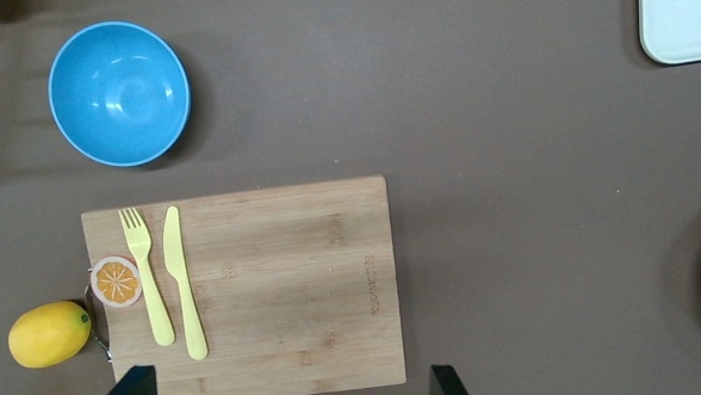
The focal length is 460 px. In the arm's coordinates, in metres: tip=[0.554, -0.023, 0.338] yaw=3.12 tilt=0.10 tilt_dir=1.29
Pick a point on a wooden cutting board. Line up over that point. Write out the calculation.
Wooden cutting board: at (291, 264)
Spot straight below the gripper: (321, 202)
Offset right in the picture ≈ -0.034 m
Offset up in the picture ≈ -0.067 m
Picture right, in the arm's axes = (cos(yaw), sin(yaw)) = (cos(3.12), sin(3.12)) = (-1.000, 0.022)
Picture up, in the arm's axes = (-sin(yaw), cos(yaw)) = (-0.022, -1.000)
Move = offset right · picture right + offset up · picture up = -0.034 · (-1.000, 0.022) + (-0.067) · (-0.022, -1.000) = (0.035, 0.066) m
New position = tip + move = (0.554, -0.023) + (0.035, 0.066) = (0.589, 0.043) m
Length of the move = √(0.035² + 0.066²) = 0.075 m
Lined up already (within 0.02 m)? 0.075 ≥ 0.02, so no
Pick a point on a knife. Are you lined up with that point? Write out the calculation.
Knife: at (172, 230)
Spot straight below the gripper: (321, 202)
Offset right in the picture ≈ -0.160 m
Offset up in the picture ≈ -0.027 m
Picture right, in the arm's axes = (cos(yaw), sin(yaw)) = (cos(3.12), sin(3.12)) = (-1.000, 0.022)
Picture up, in the arm's axes = (-sin(yaw), cos(yaw)) = (-0.022, -1.000)
Move = offset right · picture right + offset up · picture up = -0.160 · (-1.000, 0.022) + (-0.027) · (-0.022, -1.000) = (0.161, 0.023) m
New position = tip + move = (0.554, -0.023) + (0.161, 0.023) = (0.715, 0.000) m
Length of the move = √(0.161² + 0.023²) = 0.163 m
Lined up (within 0.02 m)? 0.163 ≥ 0.02, so no
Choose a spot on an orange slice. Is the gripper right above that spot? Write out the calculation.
Orange slice: at (117, 285)
Spot straight below the gripper: (321, 202)
Offset right in the picture ≈ -0.225 m
Offset up in the picture ≈ -0.087 m
Picture right, in the arm's axes = (cos(yaw), sin(yaw)) = (cos(3.12), sin(3.12)) = (-1.000, 0.022)
Picture up, in the arm's axes = (-sin(yaw), cos(yaw)) = (-0.022, -1.000)
Move = offset right · picture right + offset up · picture up = -0.225 · (-1.000, 0.022) + (-0.087) · (-0.022, -1.000) = (0.227, 0.082) m
New position = tip + move = (0.554, -0.023) + (0.227, 0.082) = (0.781, 0.059) m
Length of the move = √(0.227² + 0.082²) = 0.241 m
Lined up (within 0.02 m)? 0.241 ≥ 0.02, so no
